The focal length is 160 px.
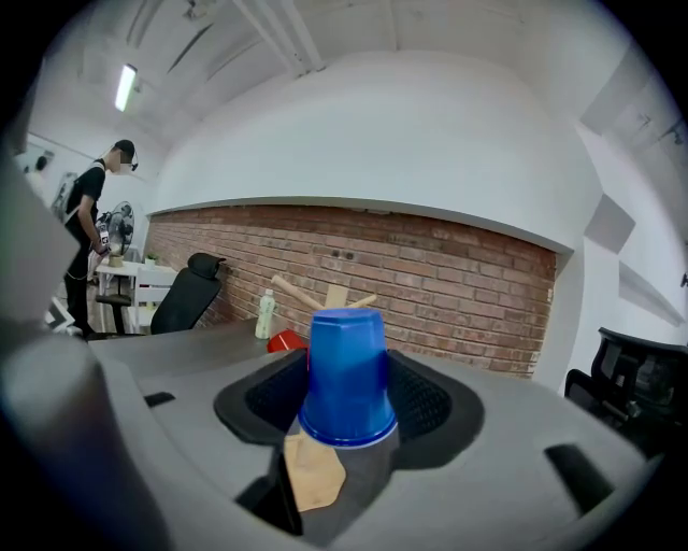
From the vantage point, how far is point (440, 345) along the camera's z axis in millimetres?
606

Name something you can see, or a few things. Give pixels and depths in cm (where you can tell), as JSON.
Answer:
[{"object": "person", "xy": [92, 215]}, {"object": "tree", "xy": [335, 297], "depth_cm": 16.7}, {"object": "blue cup", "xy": [346, 376], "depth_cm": 9.4}]

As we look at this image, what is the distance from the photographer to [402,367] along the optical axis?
0.284 ft

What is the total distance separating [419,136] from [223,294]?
152.4 cm

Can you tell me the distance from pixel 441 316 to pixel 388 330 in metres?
0.238

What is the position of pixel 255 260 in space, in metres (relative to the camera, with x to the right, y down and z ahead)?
(-0.556, -0.058, 0.942)

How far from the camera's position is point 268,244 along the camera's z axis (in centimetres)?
92.3

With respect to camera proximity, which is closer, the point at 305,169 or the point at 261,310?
the point at 261,310

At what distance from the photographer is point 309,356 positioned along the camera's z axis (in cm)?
10.3

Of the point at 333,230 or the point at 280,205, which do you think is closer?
the point at 333,230

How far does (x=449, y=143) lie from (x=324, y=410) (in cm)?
93.4

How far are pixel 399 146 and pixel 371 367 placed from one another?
32.66 inches

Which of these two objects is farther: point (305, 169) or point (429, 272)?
point (305, 169)

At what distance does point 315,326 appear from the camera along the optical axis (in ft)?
0.338

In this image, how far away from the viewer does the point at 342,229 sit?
79.2cm

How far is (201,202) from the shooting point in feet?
3.457

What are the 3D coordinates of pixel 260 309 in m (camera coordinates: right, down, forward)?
(-0.363, 0.171, 0.651)

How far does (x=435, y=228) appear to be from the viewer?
0.662m
